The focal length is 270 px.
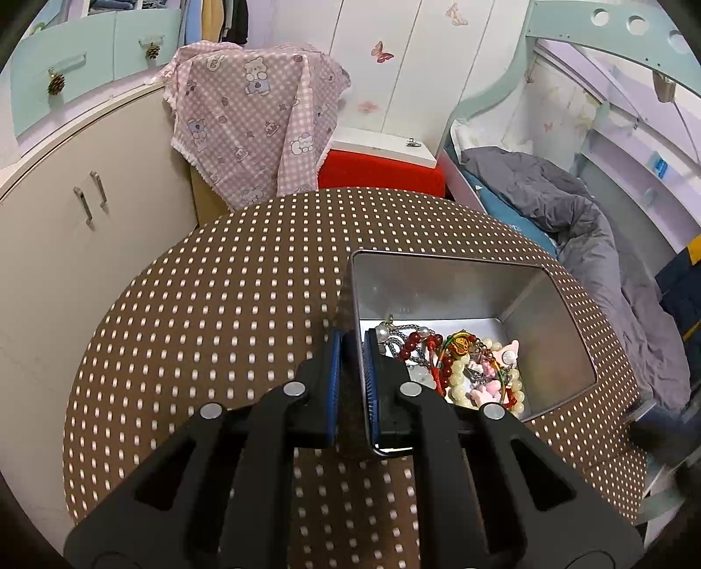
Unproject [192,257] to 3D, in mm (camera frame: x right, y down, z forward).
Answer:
(-126, -11, 189)

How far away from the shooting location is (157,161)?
2.130 feet

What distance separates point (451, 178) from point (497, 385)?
4.607 feet

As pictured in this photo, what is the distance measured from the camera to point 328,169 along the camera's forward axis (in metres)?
1.26

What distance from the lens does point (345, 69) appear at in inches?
45.82

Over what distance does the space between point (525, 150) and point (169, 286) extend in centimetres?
198.9

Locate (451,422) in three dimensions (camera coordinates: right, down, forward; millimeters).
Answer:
(27, 41, 61)

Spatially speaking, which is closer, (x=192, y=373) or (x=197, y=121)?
(x=192, y=373)

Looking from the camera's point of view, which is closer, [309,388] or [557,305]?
[309,388]

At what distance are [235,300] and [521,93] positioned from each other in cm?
186.0

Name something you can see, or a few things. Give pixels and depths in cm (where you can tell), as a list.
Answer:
- grey quilt [583, 228]: 74.3 cm
- pink checked cloth [254, 118]: 71.7 cm
- red box [381, 173]: 128.7 cm
- brown dotted table [228, 315]: 16.3 cm
- cabinet [66, 228]
- silver metal tin [443, 285]: 16.5 cm

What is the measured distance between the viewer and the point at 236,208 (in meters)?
0.93

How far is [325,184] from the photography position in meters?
1.32

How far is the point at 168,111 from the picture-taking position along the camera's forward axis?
24.05 inches

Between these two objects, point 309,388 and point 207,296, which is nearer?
point 309,388

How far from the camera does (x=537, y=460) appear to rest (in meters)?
0.04

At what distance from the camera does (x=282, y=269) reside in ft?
0.66

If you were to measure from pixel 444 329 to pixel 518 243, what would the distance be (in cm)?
19.5
